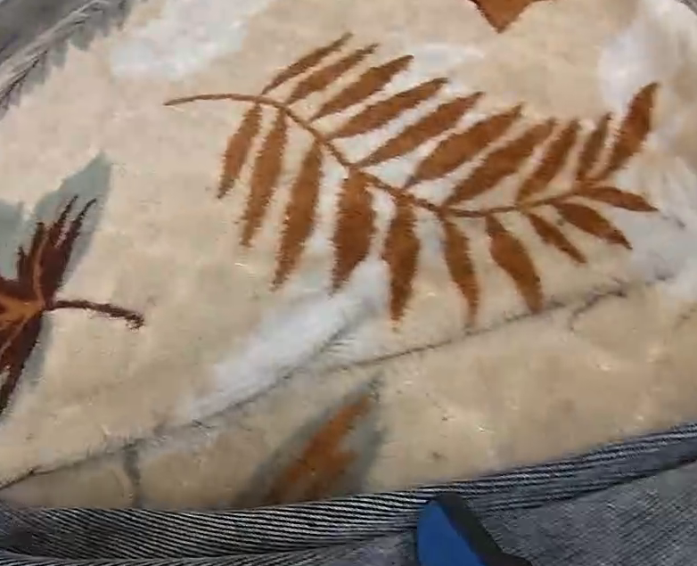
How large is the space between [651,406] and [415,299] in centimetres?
7.1

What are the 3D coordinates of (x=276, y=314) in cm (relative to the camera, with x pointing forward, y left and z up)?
(15.4, 2.0, -0.9)

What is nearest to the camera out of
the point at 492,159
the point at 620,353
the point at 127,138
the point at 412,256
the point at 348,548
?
the point at 348,548

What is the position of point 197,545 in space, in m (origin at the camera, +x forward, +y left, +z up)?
(0.116, 0.034, -0.063)

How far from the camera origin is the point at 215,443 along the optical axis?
138 millimetres

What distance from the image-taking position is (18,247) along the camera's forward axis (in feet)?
0.636

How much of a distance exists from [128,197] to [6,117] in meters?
0.133

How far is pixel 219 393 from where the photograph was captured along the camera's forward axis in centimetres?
14.2

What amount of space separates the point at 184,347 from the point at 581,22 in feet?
0.701

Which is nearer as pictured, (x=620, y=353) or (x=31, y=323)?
(x=620, y=353)

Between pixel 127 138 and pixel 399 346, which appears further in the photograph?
pixel 127 138

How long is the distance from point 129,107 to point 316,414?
0.171m

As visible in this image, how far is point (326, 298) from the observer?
149mm

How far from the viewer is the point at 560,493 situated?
4.42 inches

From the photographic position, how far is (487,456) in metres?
0.127

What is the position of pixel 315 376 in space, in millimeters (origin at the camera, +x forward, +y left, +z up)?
(144, 9, -25)

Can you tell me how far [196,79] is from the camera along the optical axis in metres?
0.227

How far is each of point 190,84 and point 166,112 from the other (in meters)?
0.019

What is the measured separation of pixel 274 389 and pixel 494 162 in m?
0.104

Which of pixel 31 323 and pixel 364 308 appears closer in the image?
pixel 364 308

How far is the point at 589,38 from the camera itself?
0.202m

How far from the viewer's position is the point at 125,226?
0.614 feet

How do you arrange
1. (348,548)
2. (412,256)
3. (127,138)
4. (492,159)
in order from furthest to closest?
(127,138) > (492,159) > (412,256) > (348,548)
